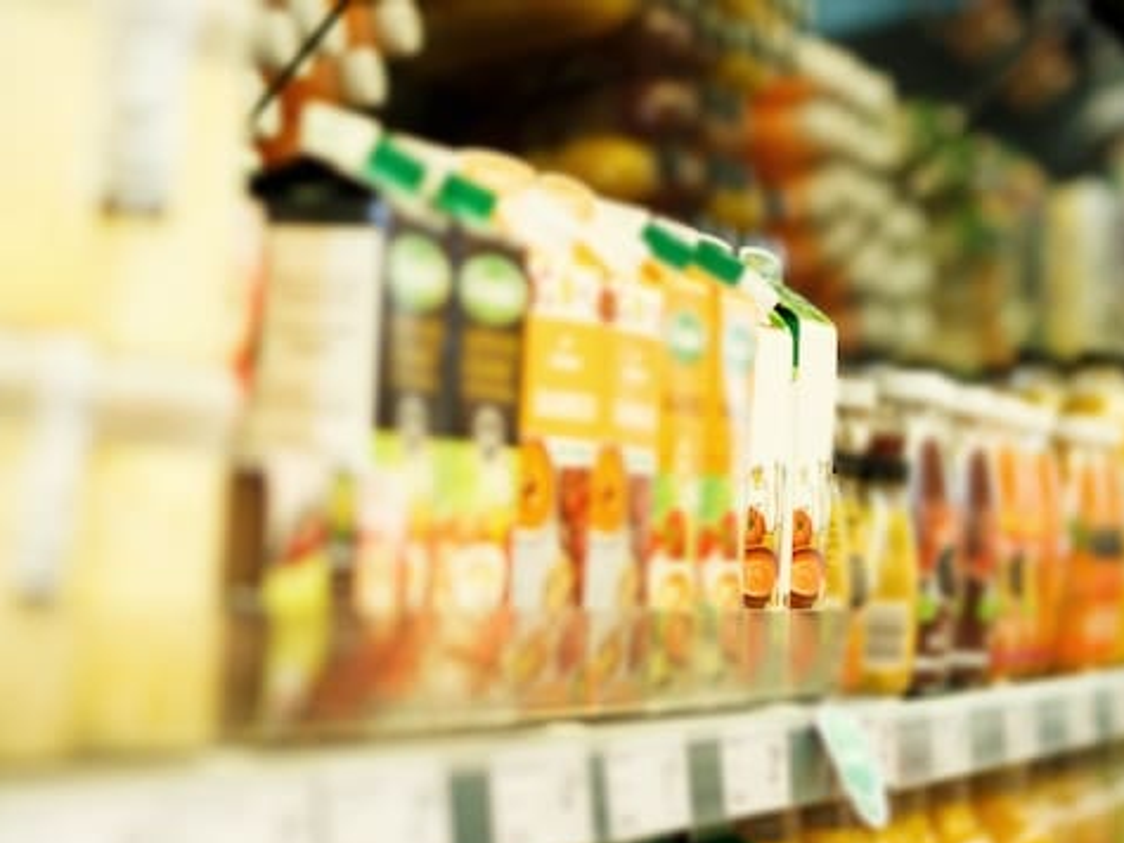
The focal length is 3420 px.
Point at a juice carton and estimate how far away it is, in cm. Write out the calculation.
Position in the image: (554, 425)
Endpoints: (521, 164), (564, 695)
Size in pixels = √((564 − 521)² + (695 − 164)²) = 533 px
Actual size ≈ 24.2 cm
Depth = focal length × actual size / size in pixels = 3420 × 24.2 / 533 = 155.3 cm
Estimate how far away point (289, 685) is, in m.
1.307
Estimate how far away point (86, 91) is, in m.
1.217
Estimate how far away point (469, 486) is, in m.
1.475
